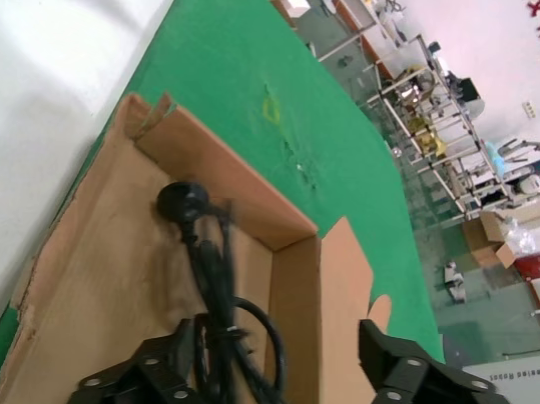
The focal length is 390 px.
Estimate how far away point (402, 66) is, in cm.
491.7
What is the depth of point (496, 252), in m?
4.65
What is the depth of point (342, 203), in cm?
56.0
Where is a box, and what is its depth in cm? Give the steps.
Pixel: (491, 251)
Endpoints: (477, 218), (497, 264)
Size in pixels = sqrt((497 - 477)**2 + (264 - 218)**2) = 50 px
Actual size ~ 59.7 cm
Depth = focal length * actual size / size in pixels = 390 * 59.7 / 50 = 465.7 cm
